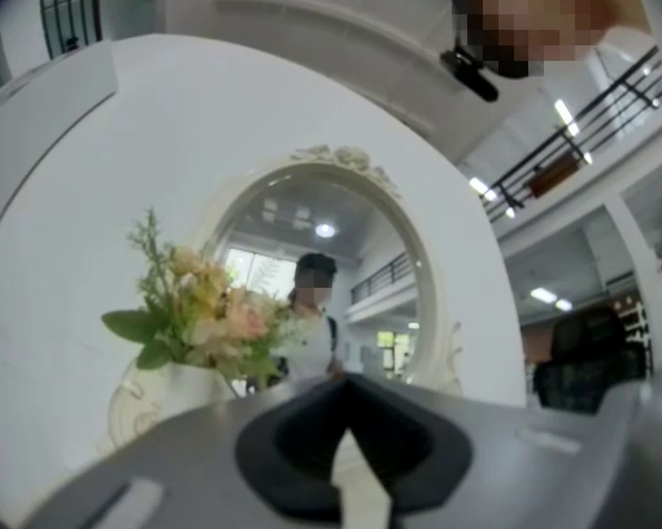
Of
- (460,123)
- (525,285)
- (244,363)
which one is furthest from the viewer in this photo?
(460,123)

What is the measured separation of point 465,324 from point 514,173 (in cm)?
379.2

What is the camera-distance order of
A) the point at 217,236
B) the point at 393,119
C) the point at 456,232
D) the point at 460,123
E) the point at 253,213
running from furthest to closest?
1. the point at 460,123
2. the point at 393,119
3. the point at 456,232
4. the point at 253,213
5. the point at 217,236

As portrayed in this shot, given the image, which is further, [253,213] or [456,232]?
[456,232]

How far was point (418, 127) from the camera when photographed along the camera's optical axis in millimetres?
4053

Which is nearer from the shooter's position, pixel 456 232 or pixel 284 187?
pixel 284 187

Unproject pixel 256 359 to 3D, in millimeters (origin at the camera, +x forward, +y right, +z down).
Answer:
(196, -84, 104)

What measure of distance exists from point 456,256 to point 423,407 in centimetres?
61.5

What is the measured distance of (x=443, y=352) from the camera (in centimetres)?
34.0

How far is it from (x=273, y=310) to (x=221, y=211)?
0.218 meters

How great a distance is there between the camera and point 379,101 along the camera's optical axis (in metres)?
3.723

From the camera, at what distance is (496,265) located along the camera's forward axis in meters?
0.663

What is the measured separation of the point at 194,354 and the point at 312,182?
445 mm

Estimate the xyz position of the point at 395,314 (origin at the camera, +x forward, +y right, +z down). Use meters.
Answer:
(0.418, 0.145, 0.113)

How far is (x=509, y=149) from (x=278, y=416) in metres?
5.928

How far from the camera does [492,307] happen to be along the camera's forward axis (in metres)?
0.528

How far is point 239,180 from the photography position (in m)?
0.353

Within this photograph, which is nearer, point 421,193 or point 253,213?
point 253,213

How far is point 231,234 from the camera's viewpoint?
0.351 metres

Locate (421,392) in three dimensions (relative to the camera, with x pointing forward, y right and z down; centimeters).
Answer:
(7.3, 4.0, 5.8)

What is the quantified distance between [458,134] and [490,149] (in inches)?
33.42

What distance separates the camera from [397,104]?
3739 millimetres

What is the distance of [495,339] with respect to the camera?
47.3cm
